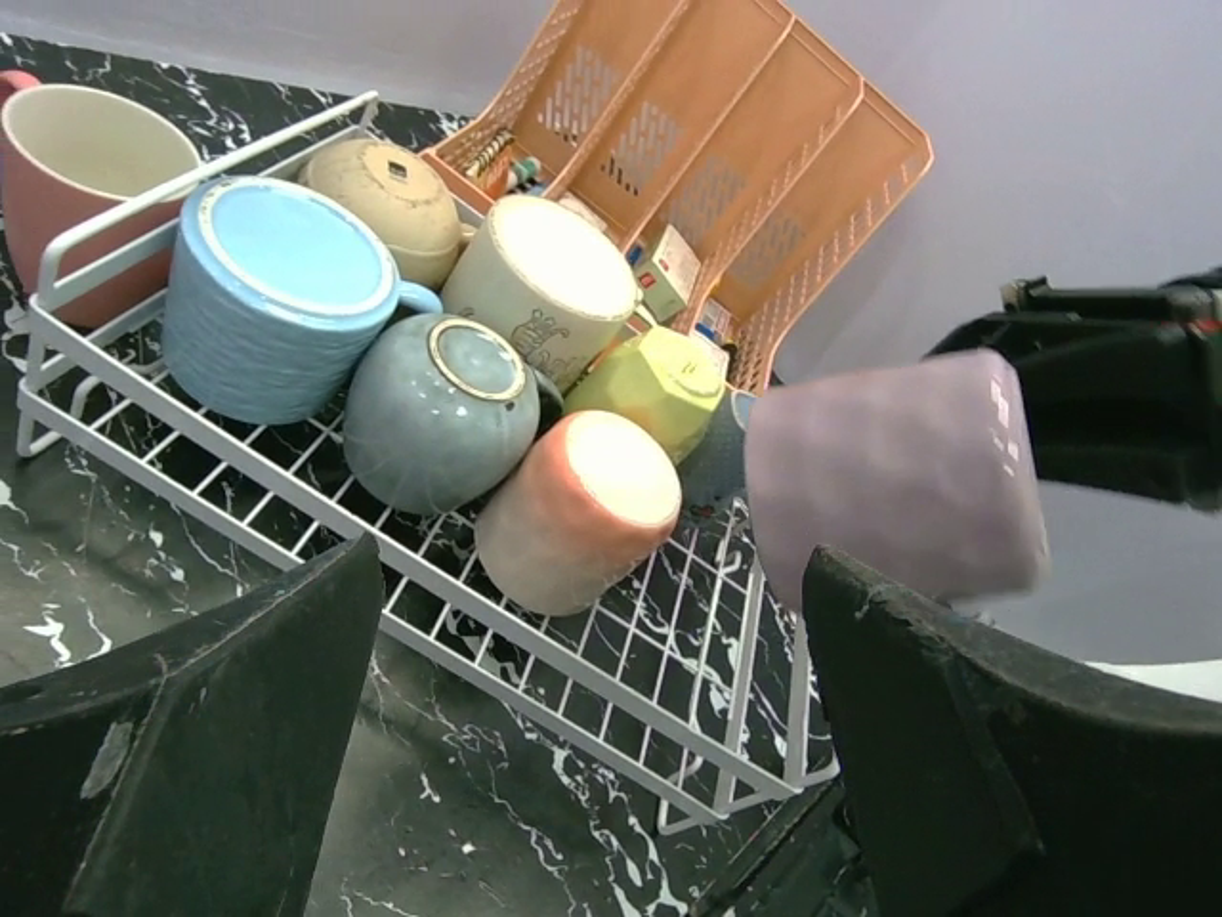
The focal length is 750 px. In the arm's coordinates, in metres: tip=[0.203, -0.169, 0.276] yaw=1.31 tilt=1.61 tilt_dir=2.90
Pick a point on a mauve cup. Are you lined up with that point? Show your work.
Mauve cup: at (83, 148)
Spot straight below the gripper: (240, 862)
Offset right in the image ≈ -0.192 m
Offset up in the image ≈ 0.284 m
Image right, in the arm's axes = (cos(yaw), sin(yaw)) = (cos(1.31), sin(1.31)) = (0.258, 0.966)
Image up, in the arm's axes = (-sin(yaw), cos(yaw)) = (-0.966, 0.258)
Move = offset right × image right + offset up × image up = -0.192 × (0.258, 0.966) + 0.284 × (-0.966, 0.258) = (-0.324, -0.112) m
New position = tip + move = (0.203, -0.169) + (-0.324, -0.112) = (-0.121, -0.281) m
Length of the move = √((-0.324)² + (-0.112)²) = 0.343 m
Lined up (within 0.02 m)? 0.343 ≥ 0.02, so no
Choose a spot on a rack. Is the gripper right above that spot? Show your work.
Rack: at (680, 682)
Spot straight below the gripper: (240, 862)
Offset right in the image ≈ 0.245 m
Offset up in the image ≈ 0.148 m
Image right, in the arm's axes = (cos(yaw), sin(yaw)) = (cos(1.31), sin(1.31)) = (0.258, 0.966)
Image up, in the arm's axes = (-sin(yaw), cos(yaw)) = (-0.966, 0.258)
Move = offset right × image right + offset up × image up = 0.245 × (0.258, 0.966) + 0.148 × (-0.966, 0.258) = (-0.080, 0.275) m
New position = tip + move = (0.203, -0.169) + (-0.080, 0.275) = (0.123, 0.106) m
Length of the move = √((-0.080)² + 0.275²) = 0.286 m
Lined up (within 0.02 m)? 0.286 ≥ 0.02, so no
